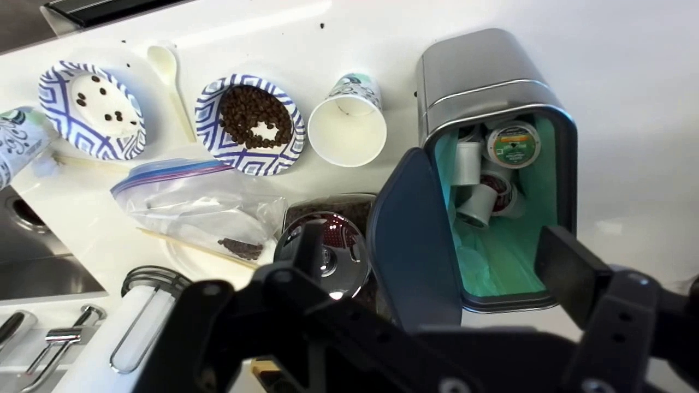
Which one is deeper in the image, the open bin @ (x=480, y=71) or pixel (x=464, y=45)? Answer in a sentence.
The farther one is pixel (x=464, y=45).
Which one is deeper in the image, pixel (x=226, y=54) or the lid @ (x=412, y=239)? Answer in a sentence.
The farther one is pixel (x=226, y=54).
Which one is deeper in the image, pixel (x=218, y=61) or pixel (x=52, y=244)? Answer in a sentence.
The farther one is pixel (x=52, y=244).
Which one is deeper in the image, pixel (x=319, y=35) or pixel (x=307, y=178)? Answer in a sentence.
The farther one is pixel (x=307, y=178).
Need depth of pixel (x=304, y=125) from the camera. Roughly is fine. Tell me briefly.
Somewhere near 56 cm.
